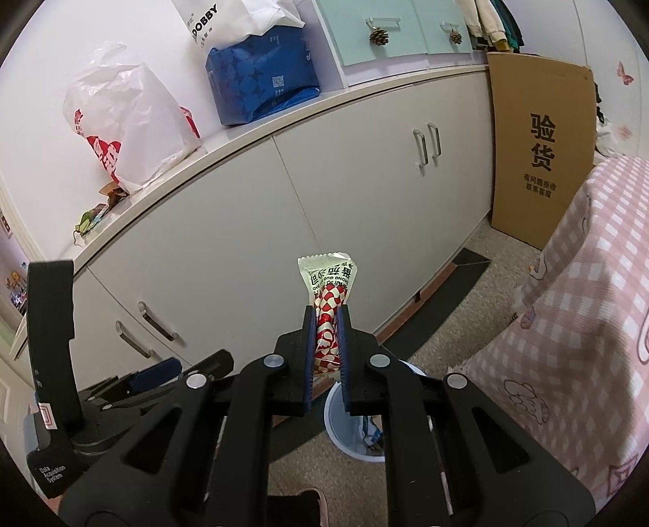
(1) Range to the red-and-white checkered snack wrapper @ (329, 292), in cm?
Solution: Estimated at 13.0cm.
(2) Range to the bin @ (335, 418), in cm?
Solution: Estimated at 48.8cm.
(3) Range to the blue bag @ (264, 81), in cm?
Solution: Estimated at 44.4cm.
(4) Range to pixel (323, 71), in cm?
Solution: Estimated at 51.7cm.
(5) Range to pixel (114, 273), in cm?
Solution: Estimated at 28.9cm.
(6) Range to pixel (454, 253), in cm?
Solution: Estimated at 96.1cm.
